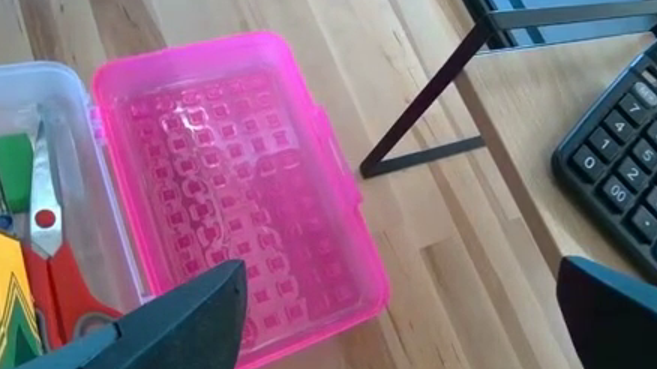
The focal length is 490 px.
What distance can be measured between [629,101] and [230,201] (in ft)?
0.85

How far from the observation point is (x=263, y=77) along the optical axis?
397 mm

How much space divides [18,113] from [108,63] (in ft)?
0.20

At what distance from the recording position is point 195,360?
0.270 feet

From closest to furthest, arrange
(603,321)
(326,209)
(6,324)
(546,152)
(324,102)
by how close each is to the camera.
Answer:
1. (603,321)
2. (6,324)
3. (546,152)
4. (326,209)
5. (324,102)

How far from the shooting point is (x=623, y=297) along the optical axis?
80 mm

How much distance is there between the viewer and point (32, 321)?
0.25 metres

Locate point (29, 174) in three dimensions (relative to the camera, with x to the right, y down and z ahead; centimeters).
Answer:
(-18.0, -0.6, 30.5)

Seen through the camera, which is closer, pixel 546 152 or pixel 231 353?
pixel 231 353

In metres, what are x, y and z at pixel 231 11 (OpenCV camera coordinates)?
(-0.080, -0.145, 0.417)

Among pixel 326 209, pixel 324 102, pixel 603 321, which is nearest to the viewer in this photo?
pixel 603 321

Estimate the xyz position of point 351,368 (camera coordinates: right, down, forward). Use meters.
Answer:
(0.016, 0.124, 0.327)

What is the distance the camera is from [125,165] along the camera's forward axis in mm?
333

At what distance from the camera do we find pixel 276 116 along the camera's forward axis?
387 mm

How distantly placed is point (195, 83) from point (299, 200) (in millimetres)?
117

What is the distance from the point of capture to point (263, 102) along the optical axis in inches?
15.28

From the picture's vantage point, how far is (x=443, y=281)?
37.8 centimetres

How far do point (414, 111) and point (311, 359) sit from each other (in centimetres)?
17.6

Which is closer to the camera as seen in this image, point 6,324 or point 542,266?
point 6,324

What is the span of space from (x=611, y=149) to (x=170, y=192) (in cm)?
27.1

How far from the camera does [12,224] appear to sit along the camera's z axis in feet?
0.94

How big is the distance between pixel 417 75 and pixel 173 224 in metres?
0.26

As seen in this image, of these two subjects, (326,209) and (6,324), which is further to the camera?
(326,209)
